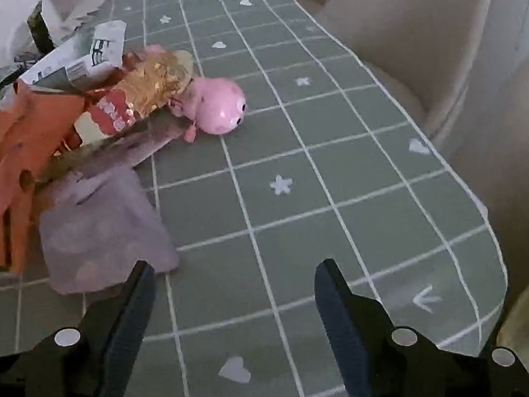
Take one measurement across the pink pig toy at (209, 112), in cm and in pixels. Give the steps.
True size: about 4.1 cm
Edges: (201, 76), (214, 135)
Size in pixels = sqrt((214 - 201)^2 + (135 - 76)^2) = 60 px
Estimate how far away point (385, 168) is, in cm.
21.1
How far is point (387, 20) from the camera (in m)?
0.730
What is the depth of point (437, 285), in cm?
15.7
